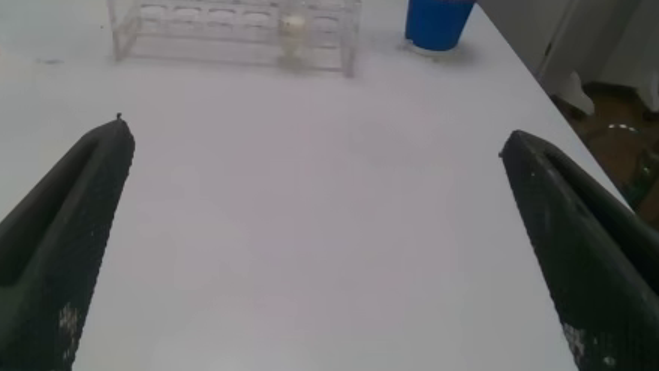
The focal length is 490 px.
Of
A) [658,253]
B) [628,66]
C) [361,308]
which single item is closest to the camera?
[658,253]

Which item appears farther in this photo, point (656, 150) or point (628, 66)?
point (628, 66)

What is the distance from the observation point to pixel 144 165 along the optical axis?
1.164 ft

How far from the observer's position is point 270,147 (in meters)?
0.389

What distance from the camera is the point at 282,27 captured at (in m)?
0.461

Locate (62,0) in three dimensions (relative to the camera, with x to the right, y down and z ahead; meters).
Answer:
(-0.324, -0.224, 0.547)

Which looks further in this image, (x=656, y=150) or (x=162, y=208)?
(x=656, y=150)

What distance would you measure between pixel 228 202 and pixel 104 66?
224mm

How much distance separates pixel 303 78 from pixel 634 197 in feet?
3.269

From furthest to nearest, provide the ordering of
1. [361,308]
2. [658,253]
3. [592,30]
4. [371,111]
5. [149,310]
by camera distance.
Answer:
[592,30] > [371,111] > [361,308] > [149,310] > [658,253]

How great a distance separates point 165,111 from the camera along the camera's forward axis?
40.7cm

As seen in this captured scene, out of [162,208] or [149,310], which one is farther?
[162,208]

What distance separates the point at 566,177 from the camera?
108 millimetres

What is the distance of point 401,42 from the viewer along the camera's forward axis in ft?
1.842

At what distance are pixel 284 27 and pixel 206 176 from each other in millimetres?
184

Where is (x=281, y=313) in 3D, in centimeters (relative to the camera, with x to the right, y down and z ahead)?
(-2.8, 7.3, 28.3)

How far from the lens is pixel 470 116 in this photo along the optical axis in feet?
1.506

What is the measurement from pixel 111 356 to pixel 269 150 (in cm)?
19.2

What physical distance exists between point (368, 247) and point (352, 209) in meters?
0.035

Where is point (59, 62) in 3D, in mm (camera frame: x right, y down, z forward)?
(-265, -121, 446)

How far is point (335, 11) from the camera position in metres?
0.478

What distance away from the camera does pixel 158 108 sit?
1.344ft

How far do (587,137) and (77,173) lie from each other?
6.174 ft
